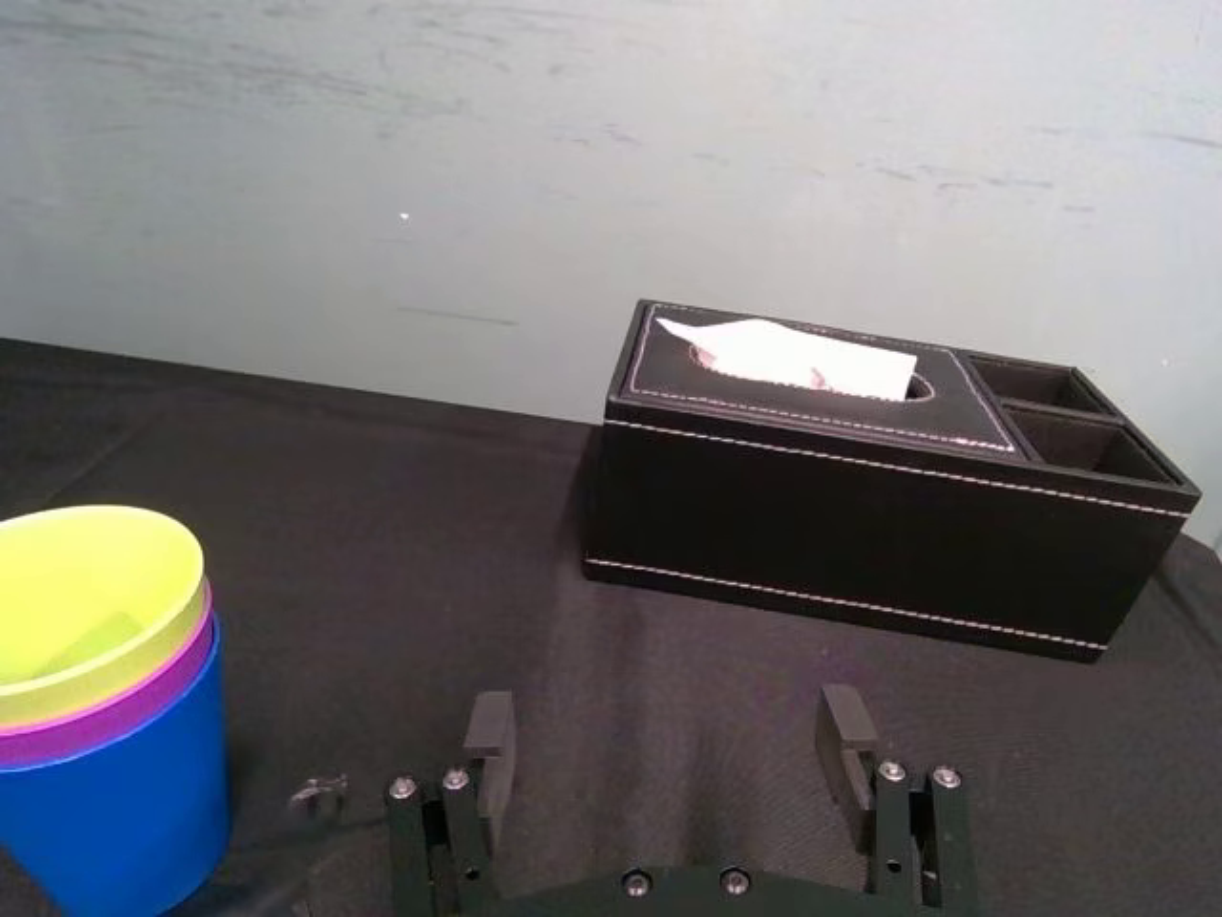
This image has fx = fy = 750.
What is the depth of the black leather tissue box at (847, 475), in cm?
30.4
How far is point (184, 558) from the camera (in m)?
0.188
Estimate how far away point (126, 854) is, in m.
0.188
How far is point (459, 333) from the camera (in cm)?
74.4
